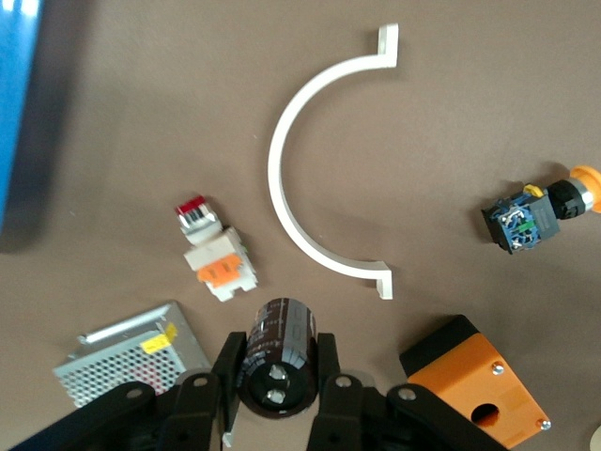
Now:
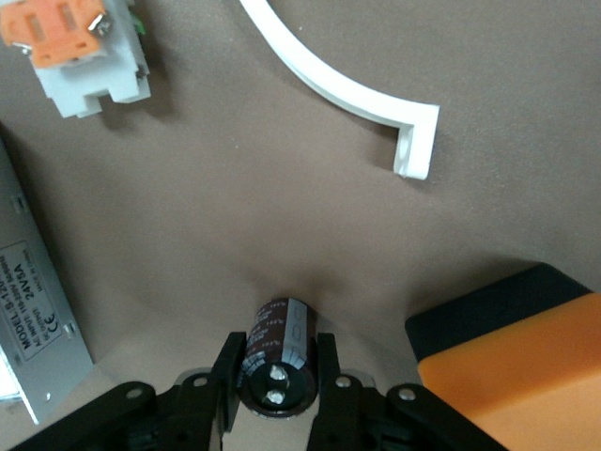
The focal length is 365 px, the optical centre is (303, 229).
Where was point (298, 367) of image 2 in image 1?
moved
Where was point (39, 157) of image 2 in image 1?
[199, 314]
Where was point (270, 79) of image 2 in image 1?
[310, 259]
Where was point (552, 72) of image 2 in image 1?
[440, 232]
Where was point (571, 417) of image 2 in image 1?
[470, 391]
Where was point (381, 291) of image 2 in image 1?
[383, 344]
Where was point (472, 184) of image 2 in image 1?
[416, 286]
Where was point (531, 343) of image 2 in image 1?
[452, 362]
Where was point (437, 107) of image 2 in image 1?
[390, 270]
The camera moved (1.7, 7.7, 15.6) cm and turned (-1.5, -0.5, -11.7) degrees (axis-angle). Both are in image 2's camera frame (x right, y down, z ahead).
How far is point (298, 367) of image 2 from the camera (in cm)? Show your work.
In image 1: it moved, so can't triangulate
Depth ~ 13.1 cm
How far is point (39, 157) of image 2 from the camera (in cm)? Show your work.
In image 1: (199, 314)
Lens distortion: small
With the camera's turn undone = (199, 314) rotated by (1.5, 0.5, 11.7) degrees = (189, 282)
Disparity in x = 189 - 39 = 150 px
Pixels from centre = 189 - 303 = -114 px
Depth = (focal length * move right - pixels from centre * move ahead) / disparity = (365 * 1.7 - (-114) * 15.6) / 150 = (620.5 - (-1778.4)) / 150 = 2398.9 / 150 = 16.0 cm
